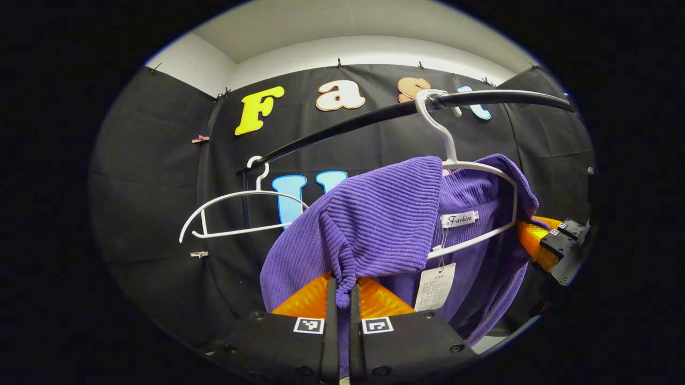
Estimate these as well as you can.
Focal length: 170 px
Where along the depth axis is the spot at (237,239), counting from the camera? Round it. Roughly 74 centimetres
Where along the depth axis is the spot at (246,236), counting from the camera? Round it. Roughly 74 centimetres
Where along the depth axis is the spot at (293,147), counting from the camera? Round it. Roughly 27 centimetres
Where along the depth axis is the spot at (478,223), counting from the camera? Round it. Roughly 16 centimetres
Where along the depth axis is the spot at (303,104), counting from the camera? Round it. Roughly 72 centimetres
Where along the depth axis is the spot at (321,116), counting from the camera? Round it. Roughly 71 centimetres
